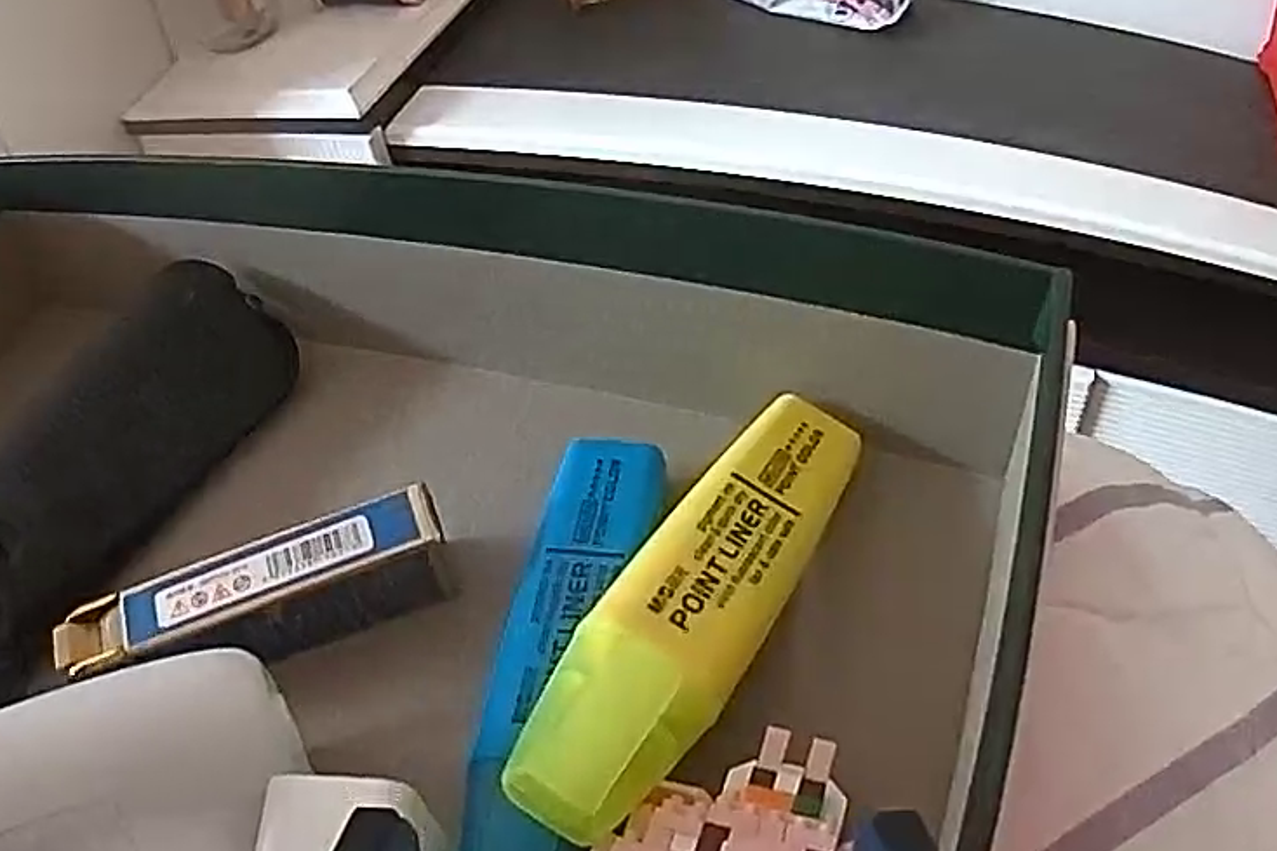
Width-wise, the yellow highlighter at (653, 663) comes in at 1.0 in.
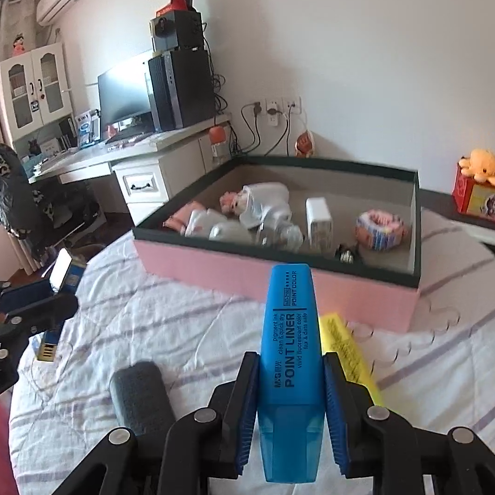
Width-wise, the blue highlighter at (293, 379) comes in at 1.0 in.
